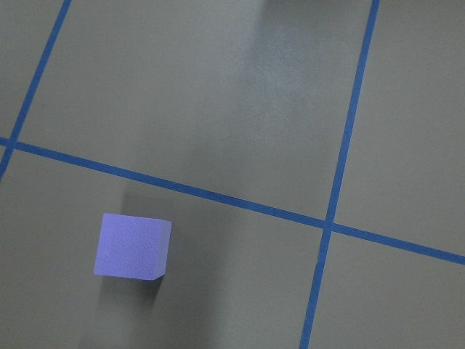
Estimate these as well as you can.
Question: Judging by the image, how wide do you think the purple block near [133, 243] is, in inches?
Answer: Best guess: 2.9 inches.

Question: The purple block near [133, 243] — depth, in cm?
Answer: 34.2 centimetres from the camera.

